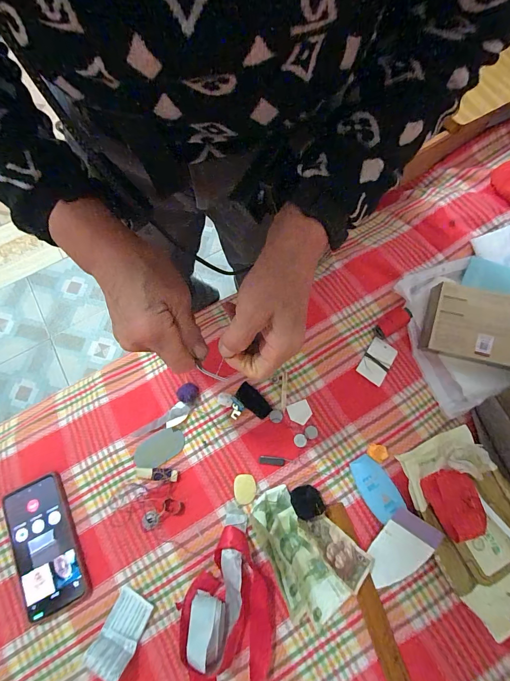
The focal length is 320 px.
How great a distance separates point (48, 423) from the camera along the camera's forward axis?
0.501 m

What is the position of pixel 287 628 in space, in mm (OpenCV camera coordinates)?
(41, 358, 399)

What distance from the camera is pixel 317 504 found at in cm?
42.1

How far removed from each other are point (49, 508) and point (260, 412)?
31.6 centimetres

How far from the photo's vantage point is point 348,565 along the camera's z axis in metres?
0.407

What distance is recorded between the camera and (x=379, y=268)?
0.544 meters

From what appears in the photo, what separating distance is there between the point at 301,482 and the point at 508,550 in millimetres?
269

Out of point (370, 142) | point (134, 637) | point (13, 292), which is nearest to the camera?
point (370, 142)

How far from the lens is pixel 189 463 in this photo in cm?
45.6

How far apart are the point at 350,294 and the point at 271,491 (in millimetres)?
326

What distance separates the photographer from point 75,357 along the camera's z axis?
118.1 centimetres

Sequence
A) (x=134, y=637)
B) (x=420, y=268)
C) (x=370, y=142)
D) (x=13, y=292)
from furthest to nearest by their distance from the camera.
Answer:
(x=13, y=292) → (x=420, y=268) → (x=134, y=637) → (x=370, y=142)

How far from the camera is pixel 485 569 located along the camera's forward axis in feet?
1.317

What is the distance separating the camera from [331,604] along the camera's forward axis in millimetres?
402

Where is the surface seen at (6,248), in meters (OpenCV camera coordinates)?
(-1.054, -0.391, 1.360)

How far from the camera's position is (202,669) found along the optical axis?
14.04 inches

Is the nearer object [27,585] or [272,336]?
[272,336]

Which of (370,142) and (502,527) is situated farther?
(502,527)

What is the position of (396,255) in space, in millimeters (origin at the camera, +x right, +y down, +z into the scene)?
(241, -146, 548)

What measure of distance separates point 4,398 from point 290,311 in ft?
4.279

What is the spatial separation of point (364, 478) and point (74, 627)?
1.367 feet

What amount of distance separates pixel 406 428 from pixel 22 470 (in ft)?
1.845

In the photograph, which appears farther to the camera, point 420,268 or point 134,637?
point 420,268
